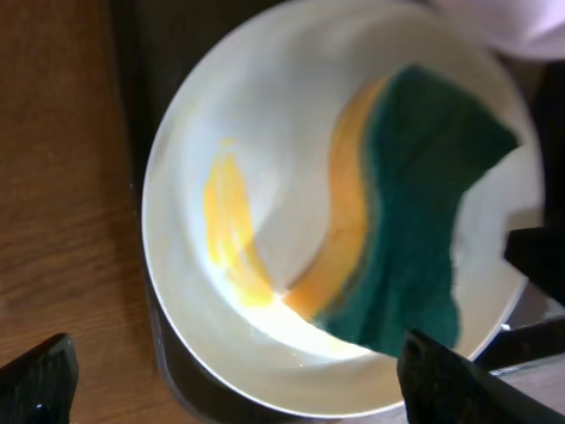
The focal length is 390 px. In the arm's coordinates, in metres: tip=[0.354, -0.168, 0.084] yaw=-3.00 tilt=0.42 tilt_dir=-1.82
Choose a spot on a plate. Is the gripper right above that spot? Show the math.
Plate: at (266, 91)
Spot straight below the gripper: (205, 277)
Gap right in the image ≈ 0.027 m
Gap up in the image ≈ 0.085 m
Image right, in the arm's axes = (cos(yaw), sin(yaw)) = (cos(-3.00), sin(-3.00)) = (-0.990, -0.141)
Image up, in the arm's axes = (-sin(yaw), cos(yaw)) = (0.141, -0.990)
Move = gap right × image right + gap up × image up = 0.027 × (-0.990, -0.141) + 0.085 × (0.141, -0.990) = (-0.015, -0.088) m
New position = tip + move = (0.354, -0.168) + (-0.015, -0.088) = (0.339, -0.256) m
Length of the move = √((-0.015)² + (-0.088)²) = 0.089 m
Lined up (within 0.02 m)? 0.089 ≥ 0.02, so no
